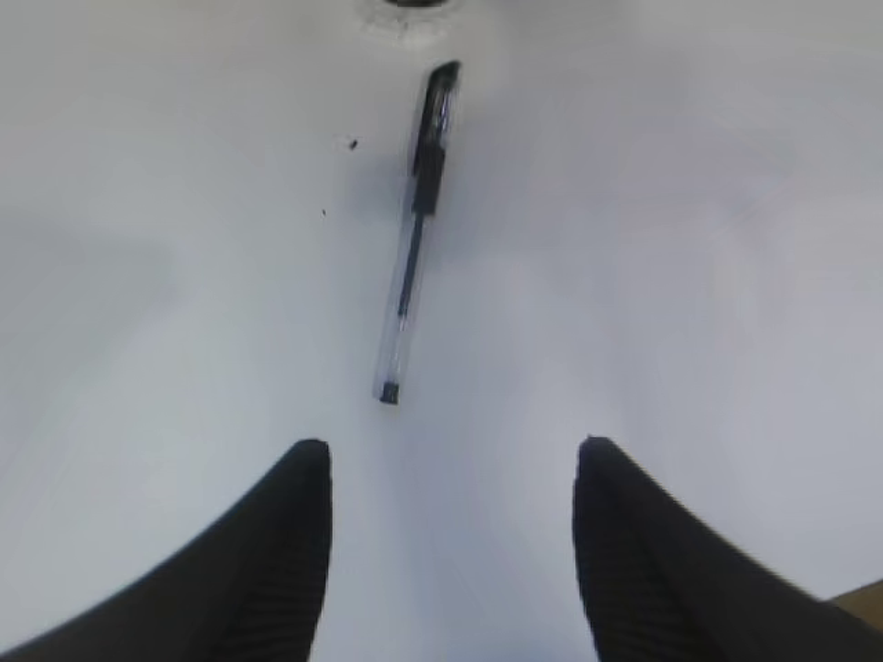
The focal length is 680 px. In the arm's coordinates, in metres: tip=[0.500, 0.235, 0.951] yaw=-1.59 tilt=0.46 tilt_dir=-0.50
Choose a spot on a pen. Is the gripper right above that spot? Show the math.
Pen: at (431, 148)
Spot straight below the gripper: (358, 395)
Error right in the image ≈ 0.030 m
Error up in the image ≈ 0.108 m
Image right, in the arm's axes = (cos(yaw), sin(yaw)) = (cos(-1.59), sin(-1.59)) = (-0.019, -1.000)
Image up, in the arm's axes = (-sin(yaw), cos(yaw)) = (1.000, -0.019)
Move = error right · image right + error up · image up = 0.030 · (-0.019, -1.000) + 0.108 · (1.000, -0.019) = (0.107, -0.032) m
Target = tip + move = (0.500, 0.235) + (0.107, -0.032) = (0.607, 0.203) m
Distance to move = √(0.107² + (-0.032)²) = 0.112 m
Lined up (within 0.02 m)? 0.112 ≥ 0.02, so no
